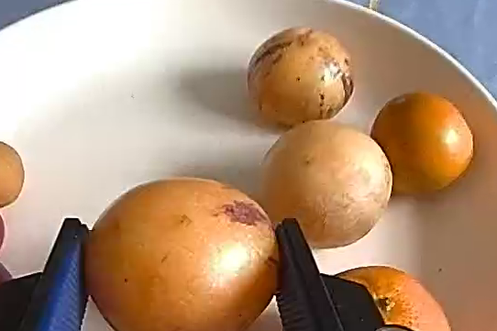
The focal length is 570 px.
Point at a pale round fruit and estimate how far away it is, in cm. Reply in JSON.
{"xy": [325, 176], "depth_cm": 17.6}
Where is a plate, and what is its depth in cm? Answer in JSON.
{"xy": [121, 89], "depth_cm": 26.8}
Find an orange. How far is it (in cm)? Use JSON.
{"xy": [421, 130], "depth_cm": 18.7}
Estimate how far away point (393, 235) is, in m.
0.194
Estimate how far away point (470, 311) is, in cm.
15.2
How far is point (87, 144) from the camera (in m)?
0.245
